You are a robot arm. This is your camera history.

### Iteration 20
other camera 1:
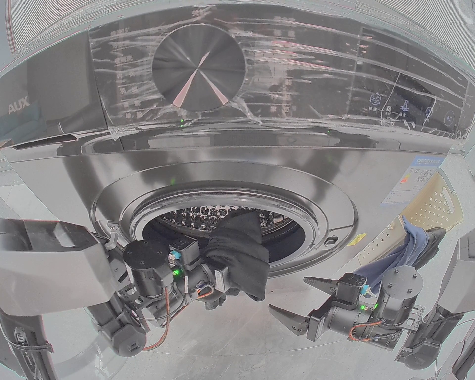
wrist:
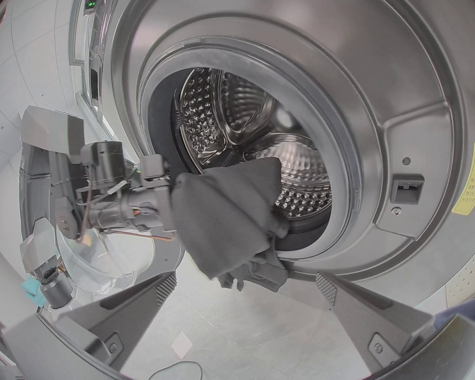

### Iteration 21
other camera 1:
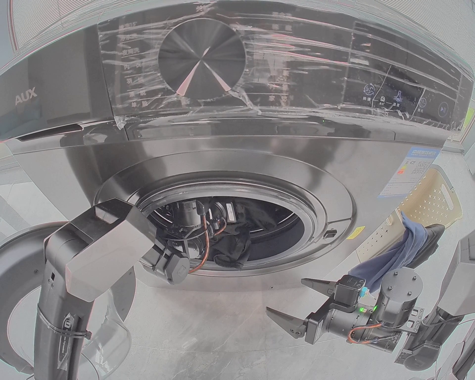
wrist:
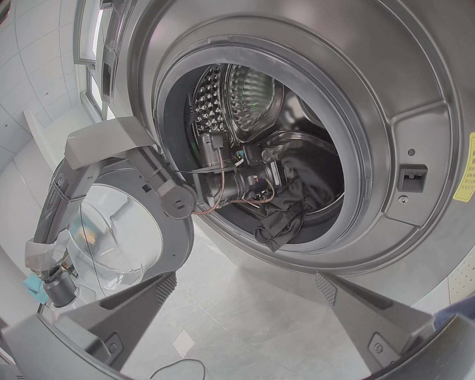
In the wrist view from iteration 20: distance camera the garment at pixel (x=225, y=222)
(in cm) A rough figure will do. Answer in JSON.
{"result_cm": 14}
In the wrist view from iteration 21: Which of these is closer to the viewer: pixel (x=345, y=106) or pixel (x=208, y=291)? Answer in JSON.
{"result": "pixel (x=345, y=106)"}
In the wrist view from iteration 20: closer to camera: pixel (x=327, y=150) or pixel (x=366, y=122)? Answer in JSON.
{"result": "pixel (x=366, y=122)"}
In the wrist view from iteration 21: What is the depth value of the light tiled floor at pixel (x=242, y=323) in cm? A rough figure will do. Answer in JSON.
{"result_cm": 41}
